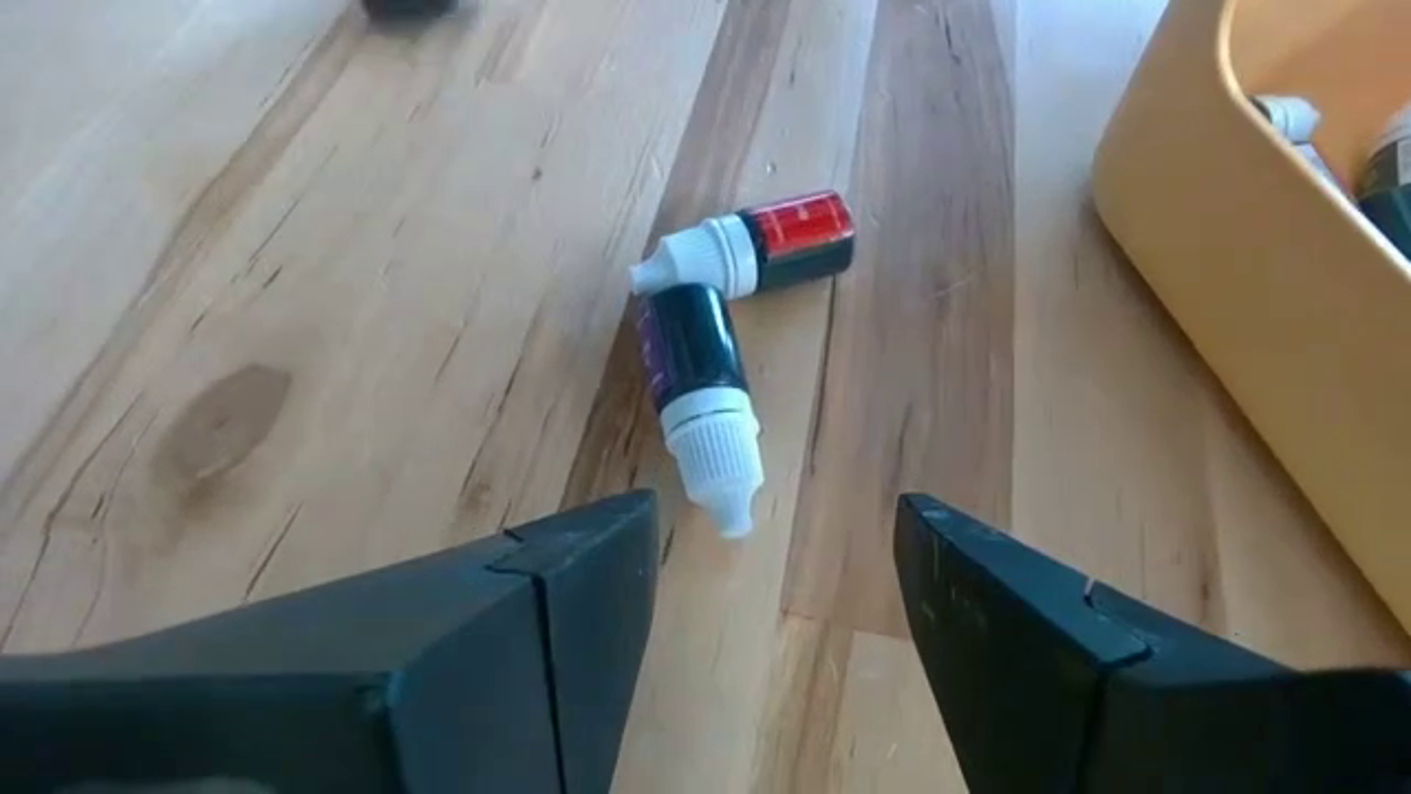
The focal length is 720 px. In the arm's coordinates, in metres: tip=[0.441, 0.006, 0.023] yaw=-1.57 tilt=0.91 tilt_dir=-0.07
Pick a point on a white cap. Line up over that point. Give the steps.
White cap: at (708, 417)
Going straight down, the gripper lands at: (761, 576)
Offset right in the image ≈ -0.012 m
Offset up in the image ≈ 0.023 m
Image right, in the arm's axes = (cos(yaw), sin(yaw)) = (cos(-1.57), sin(-1.57)) = (0.001, -1.000)
Image up, in the arm's axes = (-sin(yaw), cos(yaw)) = (1.000, 0.001)
Move = offset right * image right + offset up * image up = -0.012 * (0.001, -1.000) + 0.023 * (1.000, 0.001) = (0.023, 0.012) m
Target = tip + move = (0.441, 0.006) + (0.023, 0.012) = (0.464, 0.018) m
Distance to move = sqrt(0.023^2 + 0.012^2) = 0.026 m
Lined up before the move (within 0.02 m)? 0.026 >= 0.02, so no
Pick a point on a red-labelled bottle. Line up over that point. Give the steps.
Red-labelled bottle: at (772, 245)
Going straight down, the gripper lands at: (761, 576)
Offset right in the image ≈ 0.001 m
Offset up in the image ≈ 0.065 m
Image right, in the arm's axes = (cos(yaw), sin(yaw)) = (cos(-1.57), sin(-1.57)) = (0.001, -1.000)
Image up, in the arm's axes = (-sin(yaw), cos(yaw)) = (1.000, 0.001)
Move = offset right * image right + offset up * image up = 0.001 * (0.001, -1.000) + 0.065 * (1.000, 0.001) = (0.065, -0.001) m
Target = tip + move = (0.441, 0.006) + (0.065, -0.001) = (0.506, 0.005) m
Distance to move = sqrt(0.065^2 + (-0.001)^2) = 0.065 m
Lined up before the move (within 0.02 m)? 0.065 >= 0.02, so no
